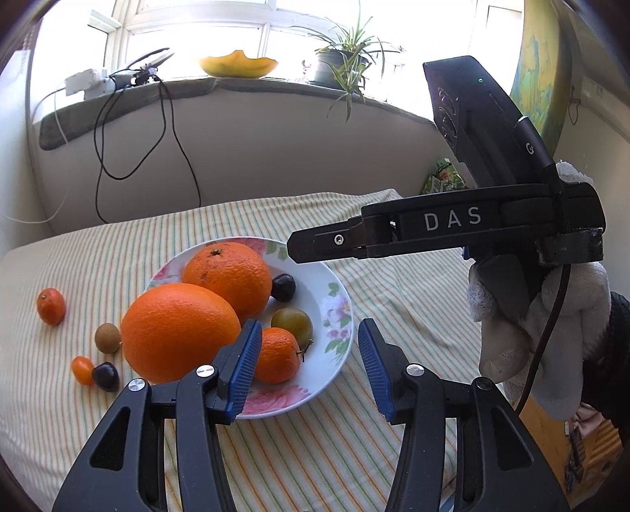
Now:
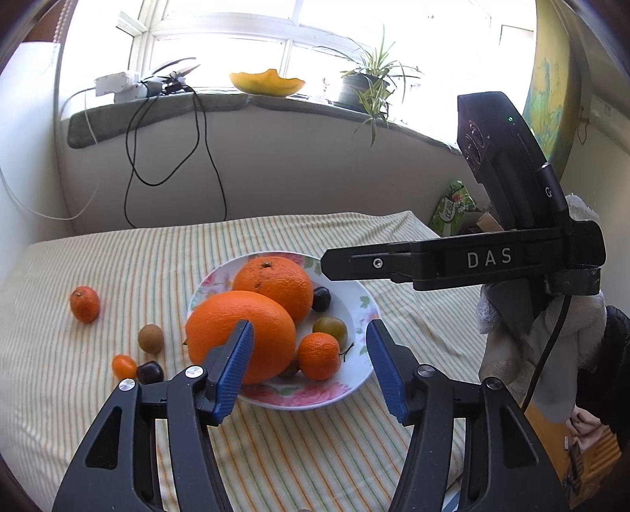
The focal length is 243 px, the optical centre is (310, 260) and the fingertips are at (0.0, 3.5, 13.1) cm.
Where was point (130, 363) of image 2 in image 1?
[87, 364]
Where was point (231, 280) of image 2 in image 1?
[183, 271]
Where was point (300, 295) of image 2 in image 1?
[251, 285]
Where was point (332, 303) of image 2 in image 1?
[298, 292]
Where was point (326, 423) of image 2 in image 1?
[288, 430]
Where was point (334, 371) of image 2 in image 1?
[291, 374]
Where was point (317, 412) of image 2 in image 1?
[278, 419]
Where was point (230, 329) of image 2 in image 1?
[156, 329]
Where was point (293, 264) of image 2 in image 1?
[246, 250]
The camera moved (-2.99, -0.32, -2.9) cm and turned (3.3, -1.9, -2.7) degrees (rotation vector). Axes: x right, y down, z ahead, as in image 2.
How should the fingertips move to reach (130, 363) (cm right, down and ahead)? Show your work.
Same point in image 1: (87, 364)
Lens distortion: too large to triangulate
Depth ≈ 14.3 cm
Right of the camera ≈ -14.7 cm
Down from the camera ≈ 8.3 cm
Offset = (right, down, depth) - fingertips = (-14.7, 8.3, 14.3) - (0.0, 3.5, 13.1) = (-14.7, 4.8, 1.2) cm
Would closing now pinch that exact spot? no
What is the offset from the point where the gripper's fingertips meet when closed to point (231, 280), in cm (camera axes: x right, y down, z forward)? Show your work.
Same point in image 1: (183, 271)
Lens distortion: too large to triangulate
Depth ≈ 24.1 cm
Right of the camera ≈ -8.2 cm
Down from the camera ≈ 2.1 cm
Offset = (right, down, depth) - fingertips = (-8.2, 2.1, 24.1) - (0.0, 3.5, 13.1) = (-8.2, -1.4, 11.0) cm
Would closing now pinch that exact spot? no
